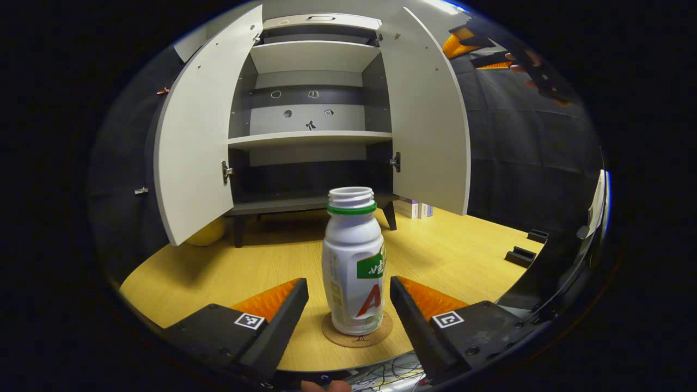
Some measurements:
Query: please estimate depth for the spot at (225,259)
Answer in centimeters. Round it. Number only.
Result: 35
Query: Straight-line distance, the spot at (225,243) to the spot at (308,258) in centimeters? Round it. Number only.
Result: 29
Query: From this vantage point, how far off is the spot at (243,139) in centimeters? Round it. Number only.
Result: 36
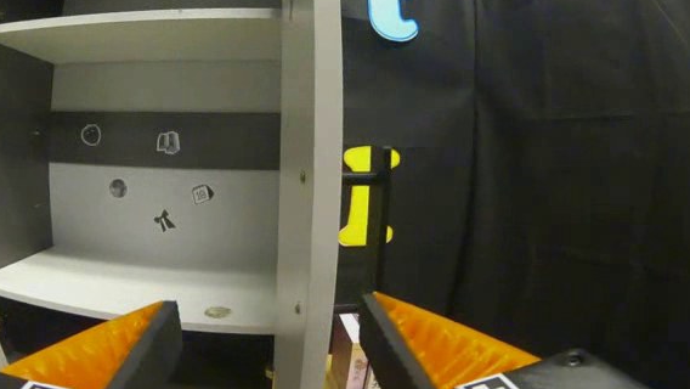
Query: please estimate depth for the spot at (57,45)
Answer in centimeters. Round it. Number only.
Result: 47
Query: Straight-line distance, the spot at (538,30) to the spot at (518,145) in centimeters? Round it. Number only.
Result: 40
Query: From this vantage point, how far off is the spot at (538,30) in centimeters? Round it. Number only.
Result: 99
